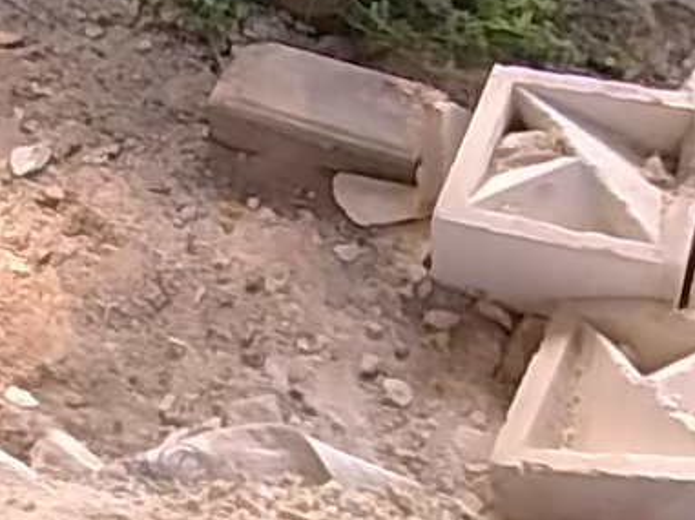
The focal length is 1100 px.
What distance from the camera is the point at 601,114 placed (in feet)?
3.18

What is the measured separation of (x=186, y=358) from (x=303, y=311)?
108mm

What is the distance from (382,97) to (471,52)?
15.6 centimetres

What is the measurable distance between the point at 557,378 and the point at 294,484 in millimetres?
209

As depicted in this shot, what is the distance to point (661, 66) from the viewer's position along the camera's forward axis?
3.926 feet

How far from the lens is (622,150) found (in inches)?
38.20

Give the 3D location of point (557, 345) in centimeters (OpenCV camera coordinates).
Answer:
(16.1, 6.6, 85.3)

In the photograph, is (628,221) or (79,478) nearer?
(79,478)

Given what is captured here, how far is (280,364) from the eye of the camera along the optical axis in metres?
0.88

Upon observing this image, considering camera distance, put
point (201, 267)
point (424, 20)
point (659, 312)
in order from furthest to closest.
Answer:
point (424, 20)
point (201, 267)
point (659, 312)

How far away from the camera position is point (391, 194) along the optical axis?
1.00 meters

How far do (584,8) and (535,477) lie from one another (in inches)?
25.99

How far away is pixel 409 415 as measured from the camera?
0.85 m

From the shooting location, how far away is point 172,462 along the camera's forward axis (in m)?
0.79

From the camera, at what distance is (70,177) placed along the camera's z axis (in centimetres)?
102.6

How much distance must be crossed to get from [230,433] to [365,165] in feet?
1.02

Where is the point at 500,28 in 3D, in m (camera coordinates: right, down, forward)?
(0.152, -0.230, 1.091)

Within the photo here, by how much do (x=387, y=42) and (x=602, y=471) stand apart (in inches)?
22.96

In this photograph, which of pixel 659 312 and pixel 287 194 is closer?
pixel 659 312

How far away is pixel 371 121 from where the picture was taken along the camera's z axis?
3.353ft

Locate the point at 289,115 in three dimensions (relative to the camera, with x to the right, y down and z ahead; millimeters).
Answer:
(-55, -135, 1023)

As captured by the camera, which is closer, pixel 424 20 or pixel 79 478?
pixel 79 478

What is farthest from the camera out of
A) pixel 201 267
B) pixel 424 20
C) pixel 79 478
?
pixel 424 20
